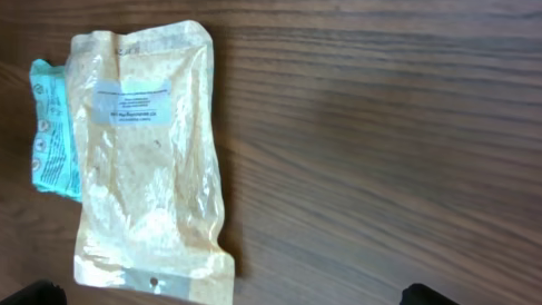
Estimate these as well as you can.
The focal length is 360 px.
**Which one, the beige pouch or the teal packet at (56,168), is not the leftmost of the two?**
the beige pouch

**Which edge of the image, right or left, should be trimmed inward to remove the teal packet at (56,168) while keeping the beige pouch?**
left

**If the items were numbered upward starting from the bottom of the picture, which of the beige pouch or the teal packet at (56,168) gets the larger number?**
the beige pouch

